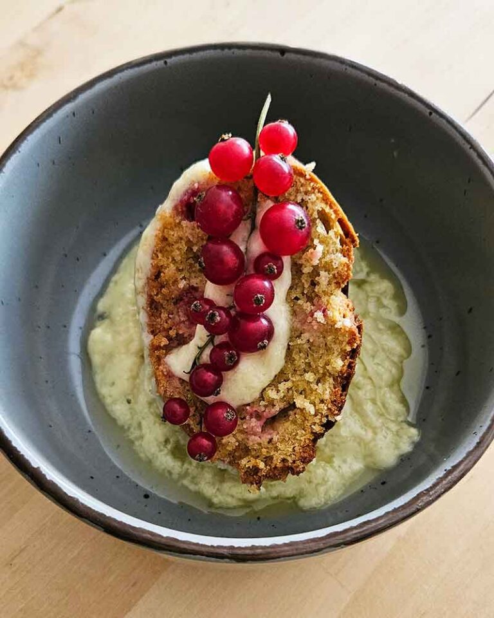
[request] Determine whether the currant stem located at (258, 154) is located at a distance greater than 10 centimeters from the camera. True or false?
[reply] true
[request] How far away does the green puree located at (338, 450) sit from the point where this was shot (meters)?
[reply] ~0.288 meters
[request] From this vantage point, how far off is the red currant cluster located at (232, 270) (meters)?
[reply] ~0.259 meters
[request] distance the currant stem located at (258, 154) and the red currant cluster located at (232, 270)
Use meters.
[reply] ~0.030 meters
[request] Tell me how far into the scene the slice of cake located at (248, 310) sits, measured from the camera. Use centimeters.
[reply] ~25.8 centimeters
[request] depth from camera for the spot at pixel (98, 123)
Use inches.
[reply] ~11.8 inches
